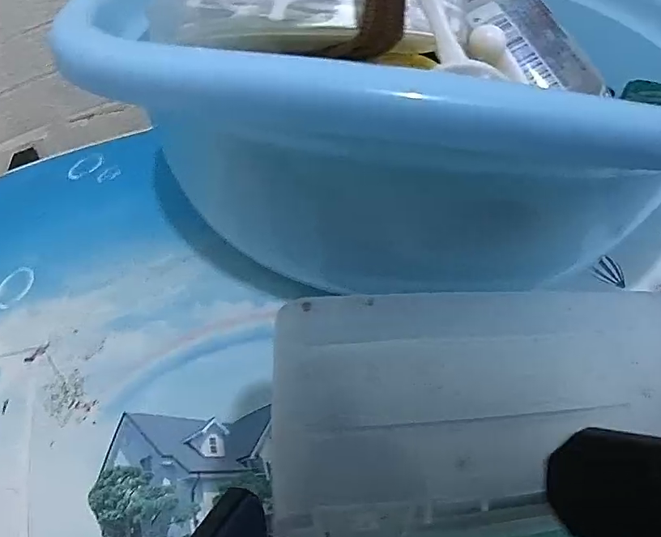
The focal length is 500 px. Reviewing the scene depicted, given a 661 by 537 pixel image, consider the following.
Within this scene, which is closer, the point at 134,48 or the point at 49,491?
the point at 134,48

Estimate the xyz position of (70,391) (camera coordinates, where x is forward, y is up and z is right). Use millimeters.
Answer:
(145, -35, -88)

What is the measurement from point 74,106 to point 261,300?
2.019 feet

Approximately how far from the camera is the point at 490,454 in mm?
100

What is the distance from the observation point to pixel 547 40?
13.2 centimetres

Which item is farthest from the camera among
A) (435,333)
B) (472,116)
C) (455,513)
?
(435,333)

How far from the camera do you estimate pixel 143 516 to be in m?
0.116

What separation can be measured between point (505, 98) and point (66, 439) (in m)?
0.147

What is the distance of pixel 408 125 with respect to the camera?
66mm

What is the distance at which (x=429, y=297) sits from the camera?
4.93 inches

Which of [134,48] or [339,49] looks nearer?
[134,48]

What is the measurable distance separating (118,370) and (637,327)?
6.25 inches

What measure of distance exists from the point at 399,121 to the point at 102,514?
0.124 meters

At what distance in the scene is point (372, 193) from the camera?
4.05 inches

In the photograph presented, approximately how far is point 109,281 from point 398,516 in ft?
0.452

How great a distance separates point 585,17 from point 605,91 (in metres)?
0.116

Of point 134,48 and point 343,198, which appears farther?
point 343,198

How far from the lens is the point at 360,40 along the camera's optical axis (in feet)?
0.361

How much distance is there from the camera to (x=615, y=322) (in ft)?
0.394

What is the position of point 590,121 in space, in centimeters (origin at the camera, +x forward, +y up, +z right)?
(6.3, 2.3, 3.6)

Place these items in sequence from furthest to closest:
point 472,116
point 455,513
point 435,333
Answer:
point 435,333, point 455,513, point 472,116

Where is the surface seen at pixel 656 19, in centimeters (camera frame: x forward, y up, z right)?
(17.7, 12.6, 14.0)

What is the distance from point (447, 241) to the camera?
113 millimetres
